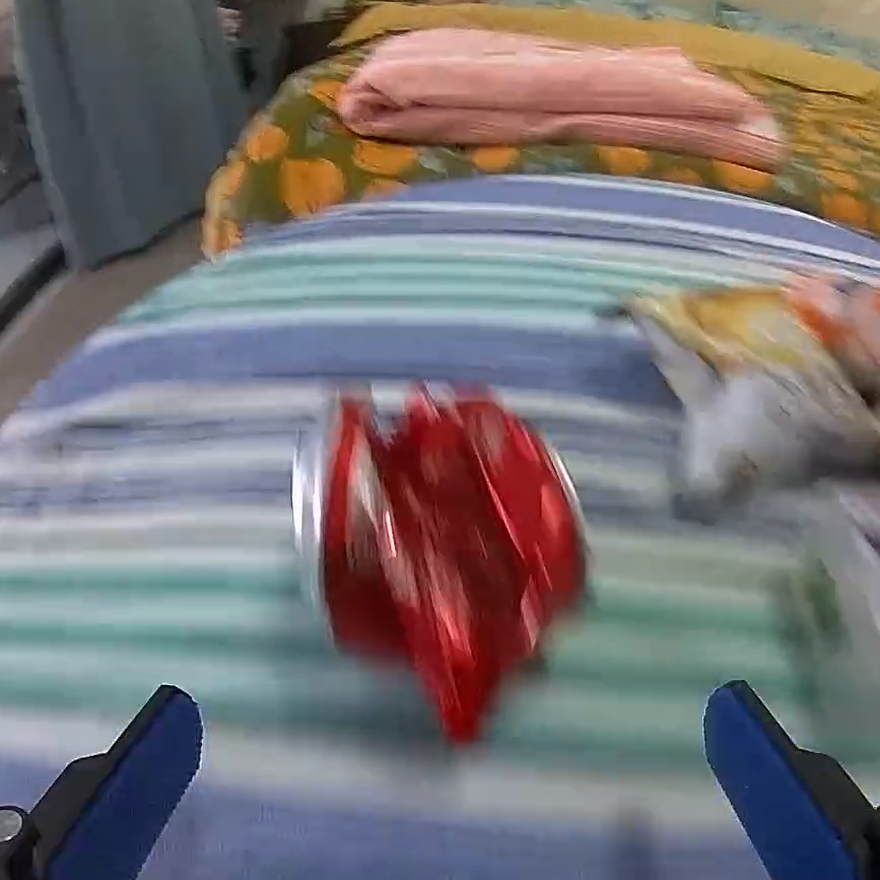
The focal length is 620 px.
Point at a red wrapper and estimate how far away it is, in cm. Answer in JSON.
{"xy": [441, 533], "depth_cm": 12.5}
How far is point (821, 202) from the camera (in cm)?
37.3
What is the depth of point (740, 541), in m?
0.18
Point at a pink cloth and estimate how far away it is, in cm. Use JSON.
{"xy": [441, 83], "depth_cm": 38.0}
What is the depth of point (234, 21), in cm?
136.3
